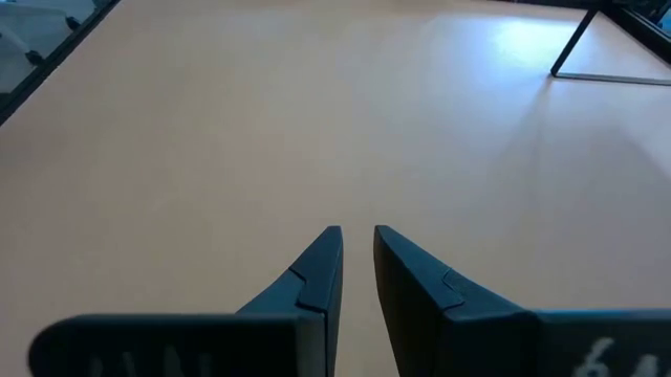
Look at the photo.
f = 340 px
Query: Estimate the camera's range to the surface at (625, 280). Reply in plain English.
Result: From the lens, the surface at (625, 280) is about 0.225 m away.
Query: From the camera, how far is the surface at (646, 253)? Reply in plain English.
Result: The distance between the camera and the surface at (646, 253) comes out to 0.241 m.
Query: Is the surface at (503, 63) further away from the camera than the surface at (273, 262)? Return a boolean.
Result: true
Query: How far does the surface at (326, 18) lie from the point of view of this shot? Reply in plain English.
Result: In this image, the depth of the surface at (326, 18) is roughly 0.436 m.
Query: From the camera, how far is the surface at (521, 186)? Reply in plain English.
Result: From the viewpoint of this photo, the surface at (521, 186) is 0.273 m away.
